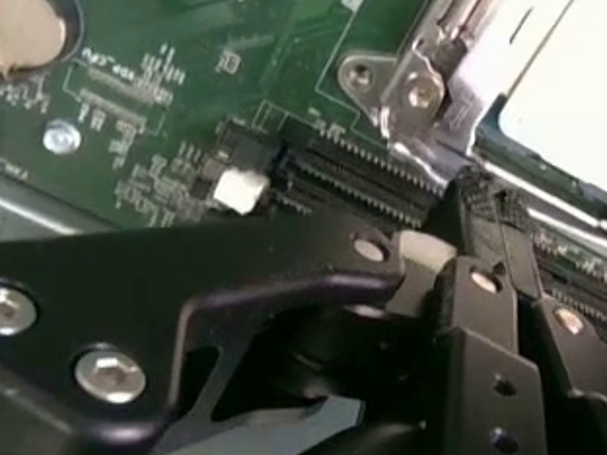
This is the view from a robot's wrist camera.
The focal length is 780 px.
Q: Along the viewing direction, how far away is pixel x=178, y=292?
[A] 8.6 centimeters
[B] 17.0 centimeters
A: A
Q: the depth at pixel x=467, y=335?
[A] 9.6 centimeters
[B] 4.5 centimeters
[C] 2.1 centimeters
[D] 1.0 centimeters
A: A
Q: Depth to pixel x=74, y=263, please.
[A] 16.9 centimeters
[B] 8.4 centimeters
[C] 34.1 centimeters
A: B
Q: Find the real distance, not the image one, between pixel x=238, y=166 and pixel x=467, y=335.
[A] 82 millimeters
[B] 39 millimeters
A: A
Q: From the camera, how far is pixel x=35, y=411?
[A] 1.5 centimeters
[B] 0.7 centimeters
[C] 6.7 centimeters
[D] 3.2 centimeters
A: C
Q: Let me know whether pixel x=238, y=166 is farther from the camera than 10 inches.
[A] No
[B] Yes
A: A
